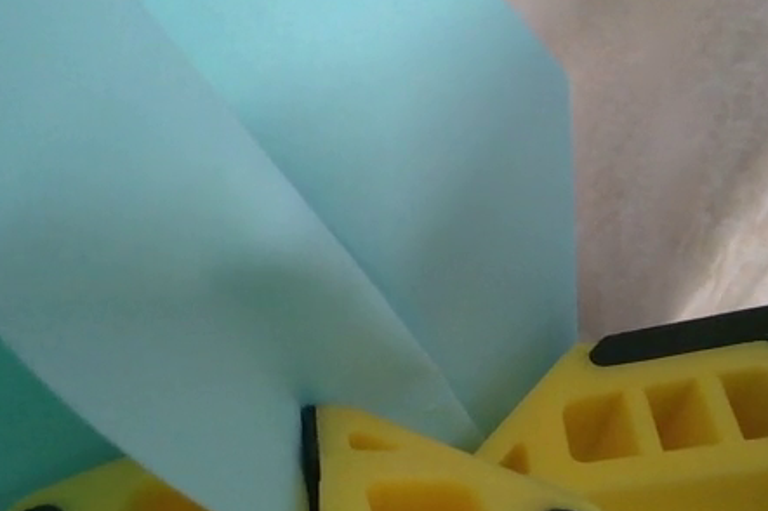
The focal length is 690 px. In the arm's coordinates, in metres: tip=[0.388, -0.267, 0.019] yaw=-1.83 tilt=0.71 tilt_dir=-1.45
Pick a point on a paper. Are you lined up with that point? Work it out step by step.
Paper: pixel (87, 190)
Spot straight below the gripper: (291, 429)
Error right in the image ≈ -0.030 m
Error up in the image ≈ 0.040 m
Image right, in the arm's axes = (cos(yaw), sin(yaw)) = (cos(-1.83), sin(-1.83)) = (-0.256, -0.967)
Image up, in the arm's axes = (-sin(yaw), cos(yaw)) = (0.967, -0.256)
Move = error right × image right + error up × image up = -0.030 × (-0.256, -0.967) + 0.040 × (0.967, -0.256) = (0.046, 0.019) m
Target = tip + move = (0.388, -0.267) + (0.046, 0.019) = (0.434, -0.248) m
Length of the move = √(0.046² + 0.019²) = 0.050 m
Lined up (within 0.02 m)? 0.050 ≥ 0.02, so no
